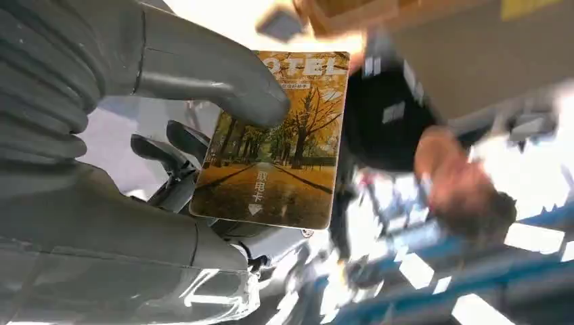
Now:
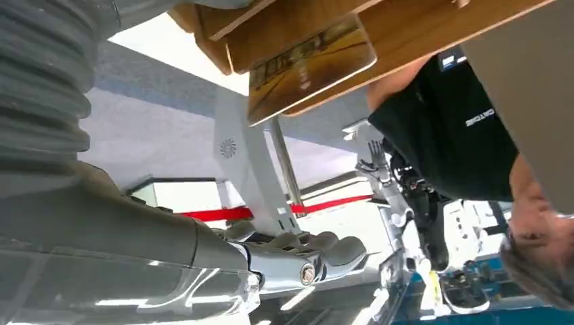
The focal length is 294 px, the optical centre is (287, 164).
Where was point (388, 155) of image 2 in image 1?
hidden
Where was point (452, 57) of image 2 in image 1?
[376, 60]
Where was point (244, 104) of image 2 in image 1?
hidden
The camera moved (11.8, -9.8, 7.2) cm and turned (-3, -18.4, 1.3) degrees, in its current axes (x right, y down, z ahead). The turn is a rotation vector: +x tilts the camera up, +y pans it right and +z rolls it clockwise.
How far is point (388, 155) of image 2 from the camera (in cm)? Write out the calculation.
Match in image 1: hidden, so can't triangulate
Depth by eye ≈ 189.6 cm
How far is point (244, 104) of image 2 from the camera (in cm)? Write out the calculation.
Match in image 1: hidden, so can't triangulate
Depth by eye ≈ 140.5 cm
